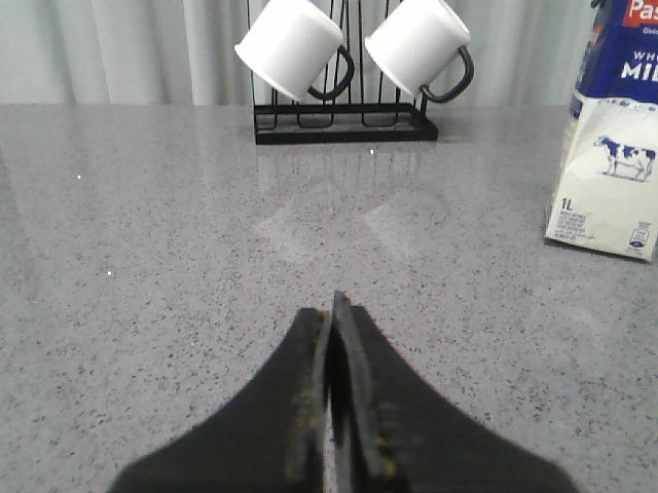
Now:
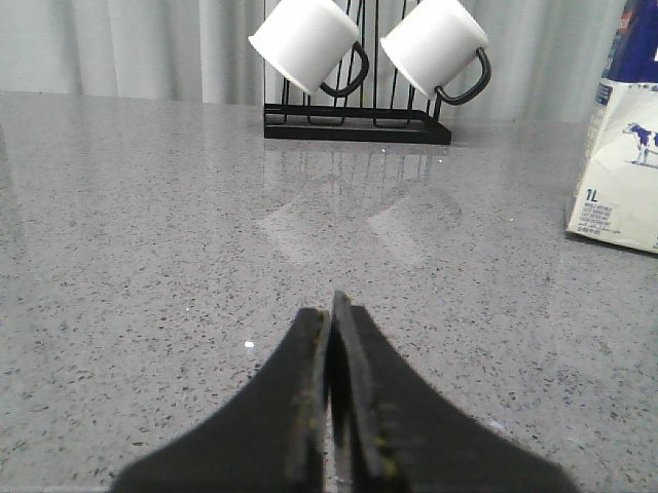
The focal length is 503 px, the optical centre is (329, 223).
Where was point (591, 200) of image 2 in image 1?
[566, 209]
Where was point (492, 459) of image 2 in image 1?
on the gripper
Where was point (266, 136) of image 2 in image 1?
[258, 142]
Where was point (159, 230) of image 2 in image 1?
[161, 257]
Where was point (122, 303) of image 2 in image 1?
[132, 340]
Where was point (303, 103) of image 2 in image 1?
[293, 105]
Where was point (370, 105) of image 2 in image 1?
[358, 99]
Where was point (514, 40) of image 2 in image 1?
[499, 26]
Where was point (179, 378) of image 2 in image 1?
[189, 415]
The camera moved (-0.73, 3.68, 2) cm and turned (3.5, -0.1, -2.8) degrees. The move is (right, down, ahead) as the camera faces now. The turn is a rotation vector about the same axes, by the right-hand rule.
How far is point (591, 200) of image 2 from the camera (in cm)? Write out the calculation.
Match in image 1: (566, 209)
Lens distortion: small
With the camera's turn undone = (566, 209) rotated by (-3.5, 0.1, 2.8) degrees = (567, 251)
Parallax in y = 251 − 200 = 51 px
Pixels from centre = 251 − 223 = 28 px
Depth = (focal length × move down − pixels from centre × move ahead) ÷ parallax = (503 × 3.68 − 28 × 2) ÷ 51 = (1851.04 − 56) ÷ 51 = 1795.04 ÷ 51 = 35.2 cm
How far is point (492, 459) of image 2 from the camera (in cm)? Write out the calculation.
Match in image 1: it moves with the camera, so can't triangulate
Estimated depth ≈ 6.1 cm
